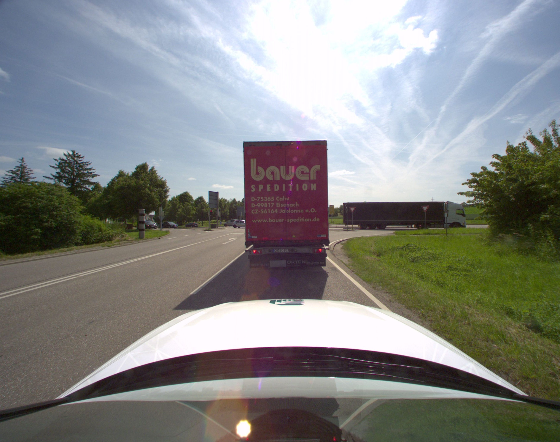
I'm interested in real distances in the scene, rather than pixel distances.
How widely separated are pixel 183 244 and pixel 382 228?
90.5 ft

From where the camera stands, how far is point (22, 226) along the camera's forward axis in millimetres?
12396

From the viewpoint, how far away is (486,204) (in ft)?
36.2

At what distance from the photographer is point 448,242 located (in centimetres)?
1334

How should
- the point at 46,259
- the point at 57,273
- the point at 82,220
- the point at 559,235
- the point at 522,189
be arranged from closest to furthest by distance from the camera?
1. the point at 57,273
2. the point at 559,235
3. the point at 46,259
4. the point at 522,189
5. the point at 82,220

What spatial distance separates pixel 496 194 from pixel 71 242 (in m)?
25.8

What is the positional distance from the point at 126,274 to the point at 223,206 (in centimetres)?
7355

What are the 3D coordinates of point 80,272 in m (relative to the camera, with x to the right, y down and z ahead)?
(-6.18, 1.60, 6.38)

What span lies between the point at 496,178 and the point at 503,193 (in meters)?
1.27

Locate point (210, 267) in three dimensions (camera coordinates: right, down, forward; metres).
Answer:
(-2.38, 1.54, 6.83)

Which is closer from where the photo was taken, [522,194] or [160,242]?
[522,194]

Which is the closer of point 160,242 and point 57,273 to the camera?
point 57,273

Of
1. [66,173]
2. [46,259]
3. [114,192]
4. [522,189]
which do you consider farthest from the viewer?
[66,173]

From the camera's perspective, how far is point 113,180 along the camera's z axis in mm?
32062

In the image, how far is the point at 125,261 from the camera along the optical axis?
27.0ft

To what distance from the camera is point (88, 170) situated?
5009cm

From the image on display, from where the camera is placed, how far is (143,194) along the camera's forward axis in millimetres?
28261

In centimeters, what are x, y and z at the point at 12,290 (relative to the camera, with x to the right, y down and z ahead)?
(-619, 158, 478)

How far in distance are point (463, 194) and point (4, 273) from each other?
1996cm

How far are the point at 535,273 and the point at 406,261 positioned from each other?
3.15 metres

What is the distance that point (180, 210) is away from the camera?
75.8m

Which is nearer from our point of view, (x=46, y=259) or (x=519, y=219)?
(x=46, y=259)

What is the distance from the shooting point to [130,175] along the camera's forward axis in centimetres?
2916
